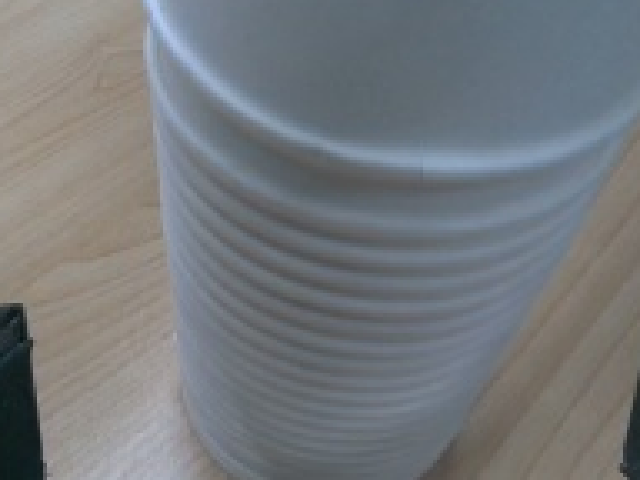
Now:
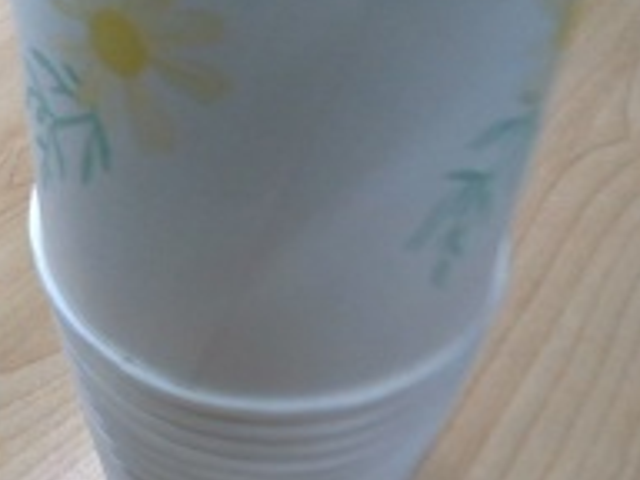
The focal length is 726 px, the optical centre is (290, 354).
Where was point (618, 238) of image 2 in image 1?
out of view
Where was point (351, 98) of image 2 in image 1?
out of view
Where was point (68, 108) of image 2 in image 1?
moved
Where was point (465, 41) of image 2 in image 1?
out of view
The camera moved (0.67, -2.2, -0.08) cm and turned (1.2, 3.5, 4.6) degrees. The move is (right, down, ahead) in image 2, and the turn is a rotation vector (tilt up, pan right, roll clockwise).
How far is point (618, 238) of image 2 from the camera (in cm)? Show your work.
In image 1: out of view, so can't triangulate
Depth: about 25.1 cm
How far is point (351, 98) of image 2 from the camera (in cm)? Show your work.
In image 1: out of view, so can't triangulate
Depth: about 6.1 cm
